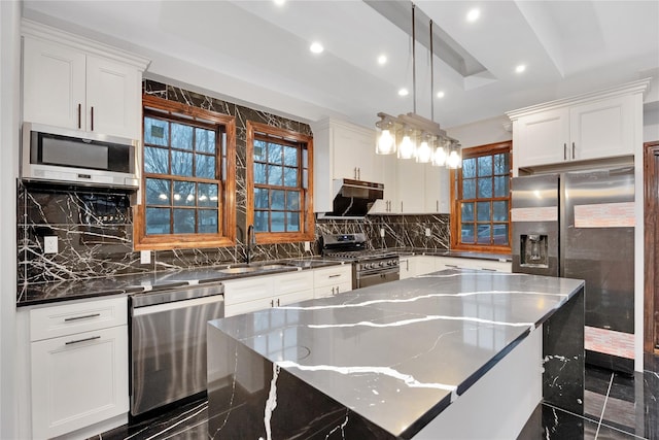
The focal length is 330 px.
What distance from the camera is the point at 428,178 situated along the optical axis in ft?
14.8

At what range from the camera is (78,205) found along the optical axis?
245 centimetres

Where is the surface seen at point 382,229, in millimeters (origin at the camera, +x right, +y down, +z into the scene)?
(815, 142, 5066)

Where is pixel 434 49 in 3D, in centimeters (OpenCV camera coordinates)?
(87, -142, 275)

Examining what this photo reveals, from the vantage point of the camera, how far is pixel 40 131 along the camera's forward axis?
1.98 metres

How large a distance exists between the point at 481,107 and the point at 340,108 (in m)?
1.65

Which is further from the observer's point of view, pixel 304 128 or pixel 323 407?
pixel 304 128

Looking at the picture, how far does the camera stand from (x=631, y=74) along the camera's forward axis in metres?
3.00

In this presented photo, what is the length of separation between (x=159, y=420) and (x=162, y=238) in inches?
55.6

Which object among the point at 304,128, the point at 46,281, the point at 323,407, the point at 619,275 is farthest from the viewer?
the point at 304,128

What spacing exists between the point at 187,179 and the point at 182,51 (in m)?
1.09

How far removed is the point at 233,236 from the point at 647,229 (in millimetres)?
4138

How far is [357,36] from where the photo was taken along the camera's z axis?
7.81ft

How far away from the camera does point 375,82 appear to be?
10.8ft

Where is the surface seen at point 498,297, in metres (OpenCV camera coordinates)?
(0.90, 0.41, 1.75)

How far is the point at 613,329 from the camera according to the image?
286cm

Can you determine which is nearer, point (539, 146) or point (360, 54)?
point (360, 54)

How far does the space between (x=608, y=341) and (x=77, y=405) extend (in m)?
4.02

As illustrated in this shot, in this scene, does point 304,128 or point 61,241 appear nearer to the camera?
point 61,241

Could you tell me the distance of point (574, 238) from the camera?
3023 mm

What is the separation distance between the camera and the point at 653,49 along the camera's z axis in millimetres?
2646

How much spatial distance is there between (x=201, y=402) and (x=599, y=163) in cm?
411

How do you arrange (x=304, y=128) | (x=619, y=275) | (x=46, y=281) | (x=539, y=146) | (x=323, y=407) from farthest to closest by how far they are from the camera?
(x=304, y=128), (x=539, y=146), (x=619, y=275), (x=46, y=281), (x=323, y=407)
